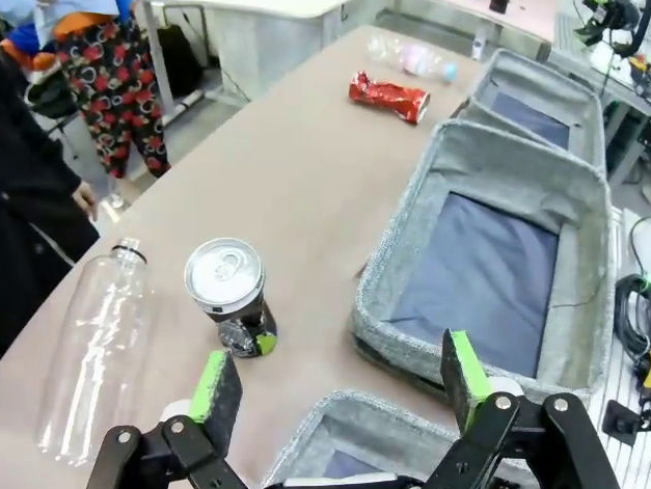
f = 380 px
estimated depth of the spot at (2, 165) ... 14.0 in
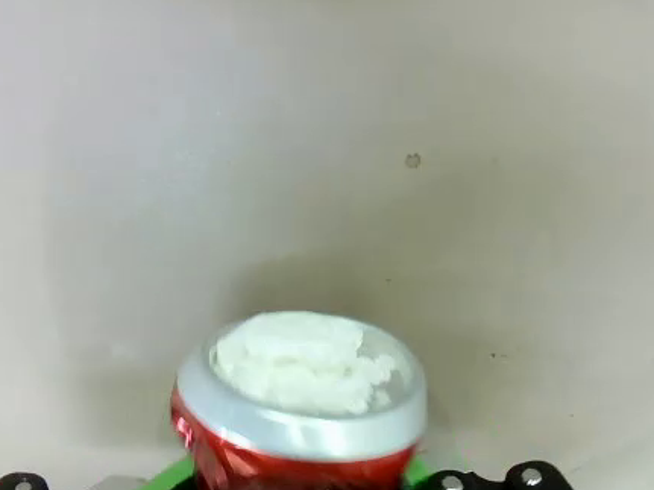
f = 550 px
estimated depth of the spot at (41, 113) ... 4.8 in
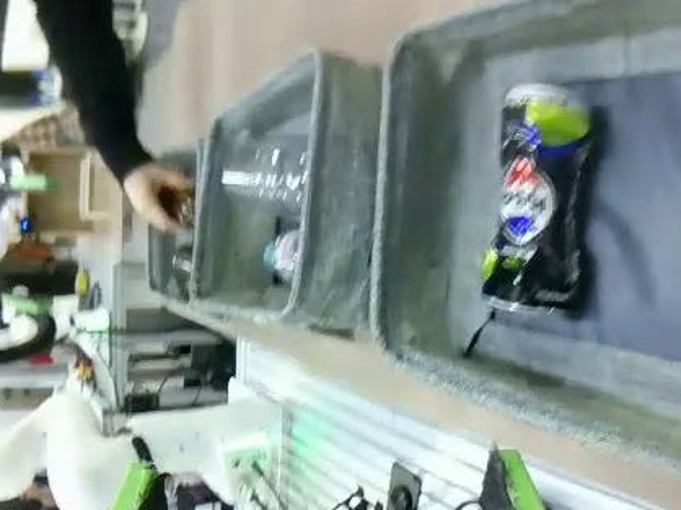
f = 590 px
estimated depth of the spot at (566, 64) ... 13.7 in
